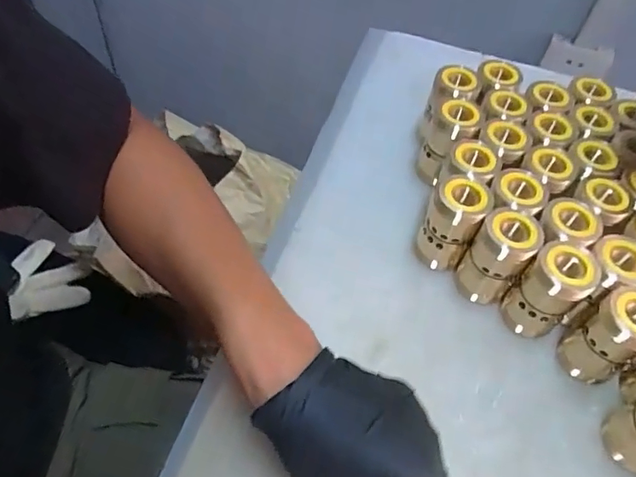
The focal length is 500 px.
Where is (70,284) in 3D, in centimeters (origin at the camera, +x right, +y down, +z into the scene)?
(-33.0, 6.1, 66.3)

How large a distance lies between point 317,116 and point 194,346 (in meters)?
0.38

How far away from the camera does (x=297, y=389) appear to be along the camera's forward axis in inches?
10.08

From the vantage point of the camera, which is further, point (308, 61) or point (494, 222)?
point (308, 61)

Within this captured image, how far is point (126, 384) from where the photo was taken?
1.590 ft

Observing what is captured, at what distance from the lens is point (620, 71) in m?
0.78

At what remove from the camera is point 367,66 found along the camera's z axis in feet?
1.73

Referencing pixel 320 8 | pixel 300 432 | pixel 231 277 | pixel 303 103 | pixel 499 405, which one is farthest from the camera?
pixel 303 103

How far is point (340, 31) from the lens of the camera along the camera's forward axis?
1.840 feet

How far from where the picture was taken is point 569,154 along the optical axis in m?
0.40

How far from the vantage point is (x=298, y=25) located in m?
0.58

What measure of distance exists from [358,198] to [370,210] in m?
0.02

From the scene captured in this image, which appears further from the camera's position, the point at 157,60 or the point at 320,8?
the point at 157,60

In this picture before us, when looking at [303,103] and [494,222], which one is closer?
[494,222]

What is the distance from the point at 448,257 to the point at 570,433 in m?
0.15

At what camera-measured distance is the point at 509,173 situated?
387 mm

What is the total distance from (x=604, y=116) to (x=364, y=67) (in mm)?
235

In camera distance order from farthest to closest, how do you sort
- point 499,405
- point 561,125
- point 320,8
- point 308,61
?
point 308,61 → point 320,8 → point 561,125 → point 499,405

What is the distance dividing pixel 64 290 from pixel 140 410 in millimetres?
277

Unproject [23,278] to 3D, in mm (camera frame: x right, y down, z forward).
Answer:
(-388, 52, 655)

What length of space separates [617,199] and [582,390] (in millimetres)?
145

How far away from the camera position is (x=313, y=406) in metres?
0.25

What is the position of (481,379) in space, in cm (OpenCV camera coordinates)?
(11.7, 10.1, 35.7)
